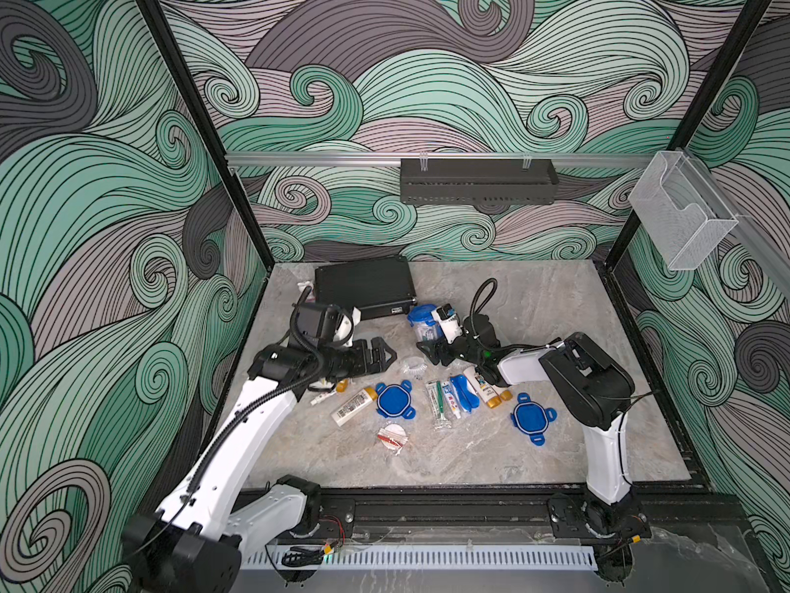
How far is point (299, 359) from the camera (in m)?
0.517
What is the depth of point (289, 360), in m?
0.511
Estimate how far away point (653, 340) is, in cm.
105.9
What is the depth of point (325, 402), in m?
0.912
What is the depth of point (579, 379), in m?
0.547
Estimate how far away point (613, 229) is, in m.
1.171
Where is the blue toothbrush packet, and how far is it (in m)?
(467, 398), 0.921 m
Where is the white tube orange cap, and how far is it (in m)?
(369, 395), 0.910 m
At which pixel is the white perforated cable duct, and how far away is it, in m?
(539, 555), 0.714 m
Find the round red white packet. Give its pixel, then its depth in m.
(393, 436), 0.859 m
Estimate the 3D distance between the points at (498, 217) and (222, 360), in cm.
91.8
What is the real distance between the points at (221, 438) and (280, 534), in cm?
26.7
